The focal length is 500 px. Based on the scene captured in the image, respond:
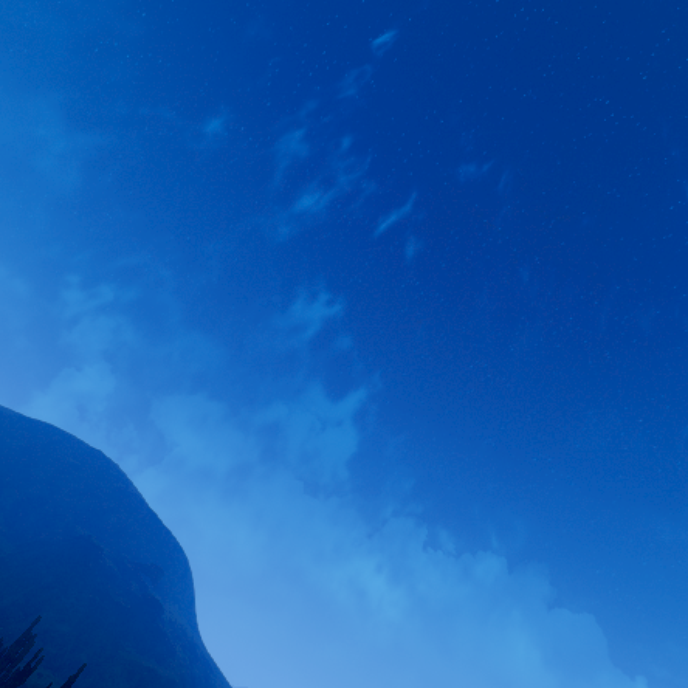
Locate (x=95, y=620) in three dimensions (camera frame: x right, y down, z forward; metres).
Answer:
(-35.48, 40.93, 78.16)

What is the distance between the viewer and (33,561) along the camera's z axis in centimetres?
8392

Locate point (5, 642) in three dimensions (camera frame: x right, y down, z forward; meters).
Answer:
(-40.50, 36.75, 66.45)

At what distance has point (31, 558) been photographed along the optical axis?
84761 millimetres

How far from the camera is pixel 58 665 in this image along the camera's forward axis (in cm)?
6850

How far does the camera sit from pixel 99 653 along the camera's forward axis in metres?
73.4

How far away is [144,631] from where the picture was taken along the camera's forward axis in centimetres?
8377

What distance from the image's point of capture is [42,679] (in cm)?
6432

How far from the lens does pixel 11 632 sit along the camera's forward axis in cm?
6860

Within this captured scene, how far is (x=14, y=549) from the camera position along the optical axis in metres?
85.7

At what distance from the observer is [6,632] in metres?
68.2

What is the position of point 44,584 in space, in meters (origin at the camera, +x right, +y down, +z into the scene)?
(-43.18, 35.86, 79.51)
